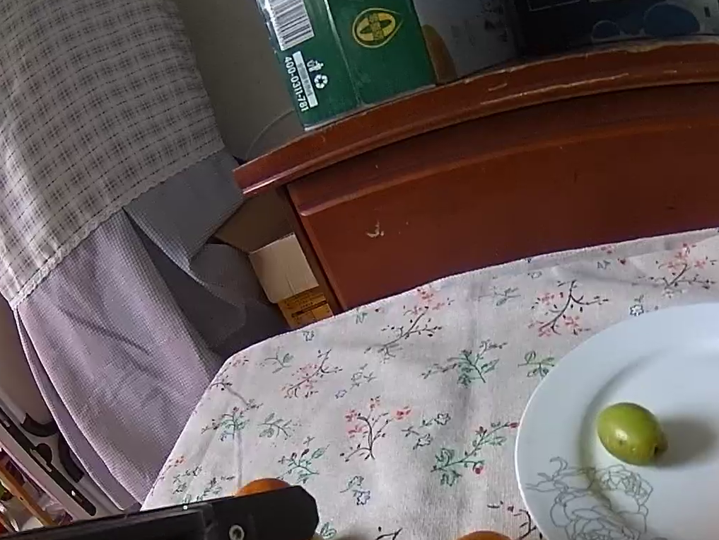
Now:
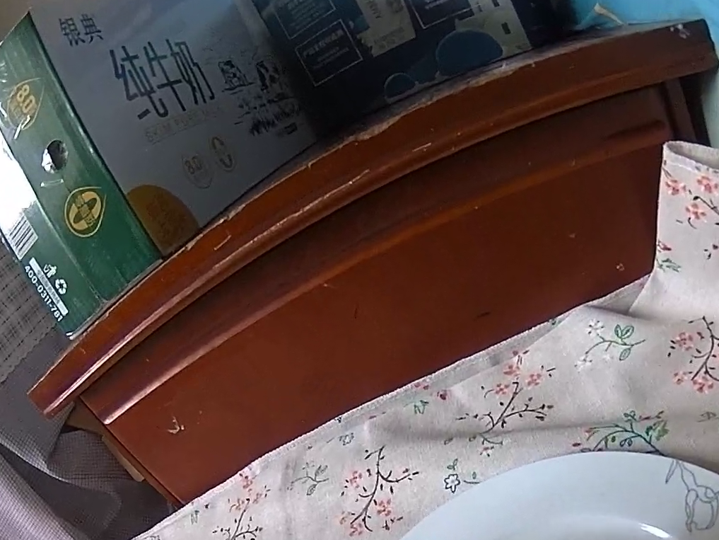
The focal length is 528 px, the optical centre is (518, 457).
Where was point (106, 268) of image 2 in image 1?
[378, 77]
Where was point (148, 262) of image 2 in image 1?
[421, 84]
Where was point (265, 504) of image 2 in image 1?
[448, 310]
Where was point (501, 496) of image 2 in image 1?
[683, 319]
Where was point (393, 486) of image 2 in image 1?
[583, 307]
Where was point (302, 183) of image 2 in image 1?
[576, 66]
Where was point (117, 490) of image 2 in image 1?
[246, 307]
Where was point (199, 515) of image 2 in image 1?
[367, 317]
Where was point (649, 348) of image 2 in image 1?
out of view
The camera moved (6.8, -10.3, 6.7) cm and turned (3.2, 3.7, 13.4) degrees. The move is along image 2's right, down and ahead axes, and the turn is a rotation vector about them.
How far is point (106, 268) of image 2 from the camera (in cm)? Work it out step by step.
In image 1: (378, 77)
Lens distortion: too large to triangulate
Estimated depth: about 22.0 cm
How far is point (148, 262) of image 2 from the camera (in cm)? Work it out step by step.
In image 1: (421, 84)
Lens distortion: too large to triangulate
Estimated depth: about 22.5 cm
